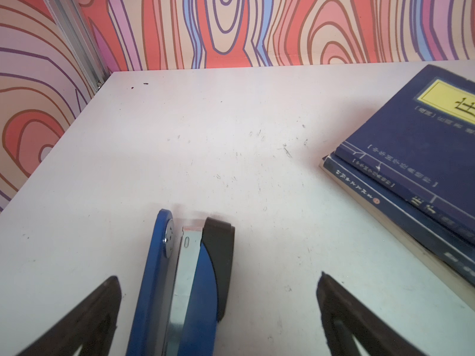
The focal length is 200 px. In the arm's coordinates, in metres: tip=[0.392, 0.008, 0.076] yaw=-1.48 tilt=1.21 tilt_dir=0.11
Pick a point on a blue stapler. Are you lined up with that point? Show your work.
Blue stapler: at (177, 292)
Where the gripper would land, going straight down: (219, 306)
Error right in the image ≈ -0.028 m
Error up in the image ≈ 0.008 m
Image right, in the arm's axes = (cos(yaw), sin(yaw)) = (cos(-1.48), sin(-1.48)) = (0.091, -0.996)
Image up, in the arm's axes = (-sin(yaw), cos(yaw)) = (0.996, 0.091)
Move = error right * image right + error up * image up = -0.028 * (0.091, -0.996) + 0.008 * (0.996, 0.091) = (0.005, 0.029) m
Target = tip + move = (0.392, 0.008) + (0.005, 0.029) = (0.397, 0.037) m
Distance to move = sqrt(0.005^2 + 0.029^2) = 0.029 m
Lined up (within 0.02 m)? 0.029 >= 0.02, so no
